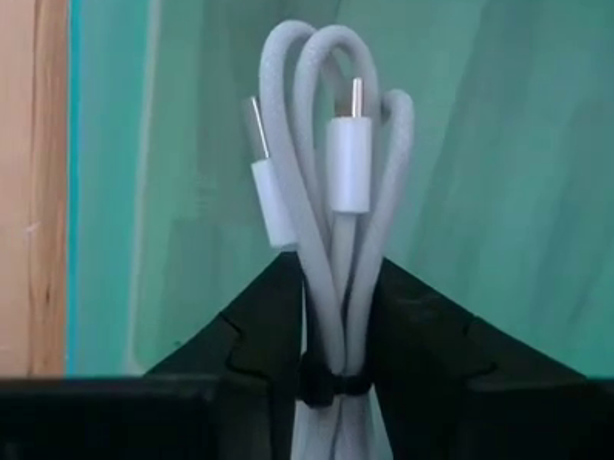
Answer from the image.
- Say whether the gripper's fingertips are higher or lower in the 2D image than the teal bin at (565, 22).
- Lower.
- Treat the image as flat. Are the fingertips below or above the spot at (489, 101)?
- Below.
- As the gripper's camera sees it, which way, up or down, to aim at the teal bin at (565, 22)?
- Up.
